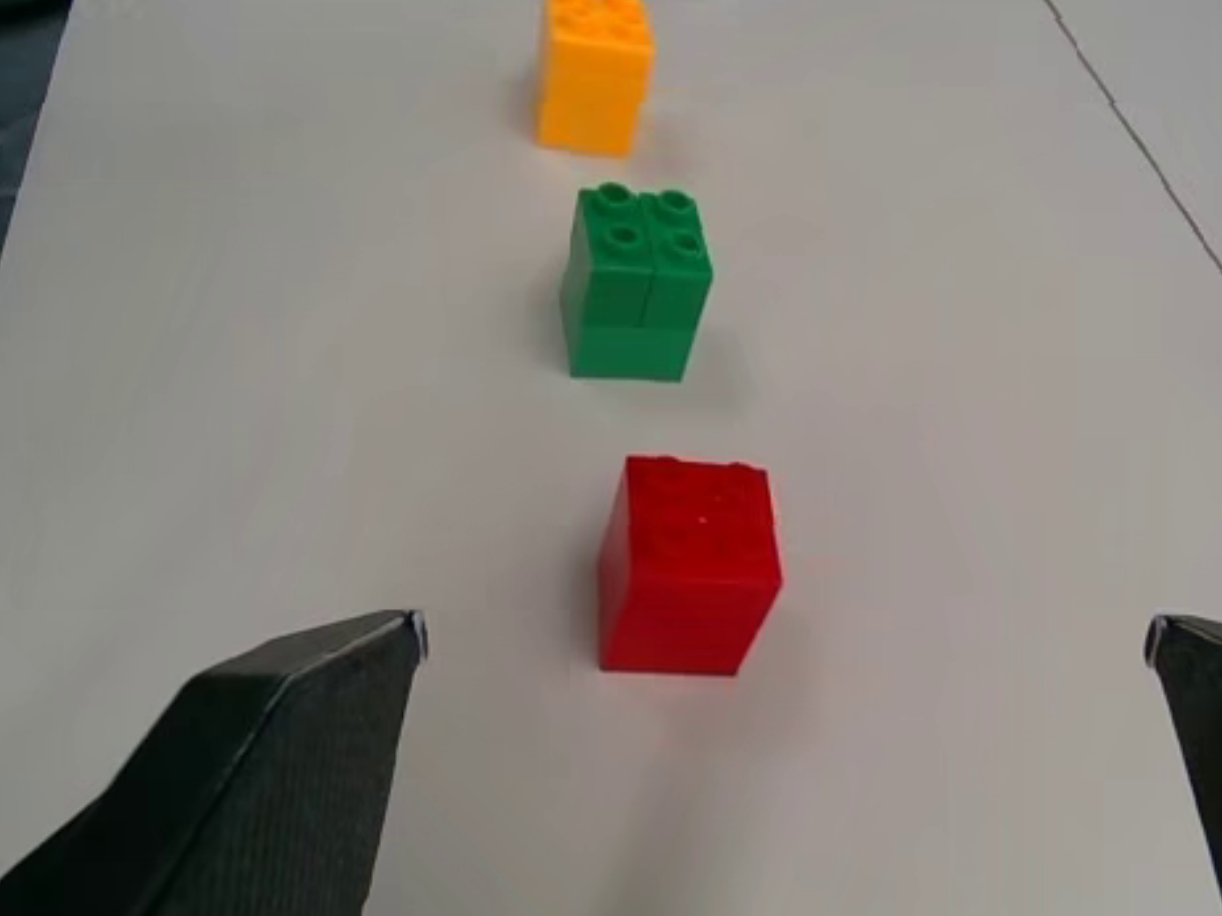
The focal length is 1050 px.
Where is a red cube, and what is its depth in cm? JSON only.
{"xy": [690, 566], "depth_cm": 20.2}
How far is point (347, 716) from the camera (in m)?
0.082
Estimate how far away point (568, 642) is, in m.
0.227
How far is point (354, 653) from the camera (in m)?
0.084
